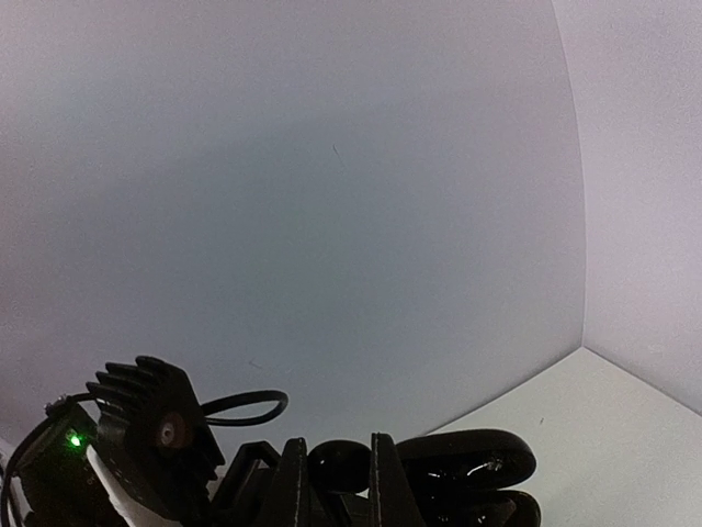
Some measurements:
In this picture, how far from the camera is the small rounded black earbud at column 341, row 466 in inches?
about 3.5 inches

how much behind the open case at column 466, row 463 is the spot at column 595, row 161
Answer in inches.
about 15.4 inches

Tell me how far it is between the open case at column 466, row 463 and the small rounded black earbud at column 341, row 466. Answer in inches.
about 1.6 inches

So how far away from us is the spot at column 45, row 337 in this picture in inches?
about 13.7 inches

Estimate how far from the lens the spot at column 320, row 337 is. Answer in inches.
about 17.8 inches

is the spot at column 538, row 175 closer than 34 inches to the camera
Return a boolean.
true

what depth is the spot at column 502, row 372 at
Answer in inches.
about 22.5 inches

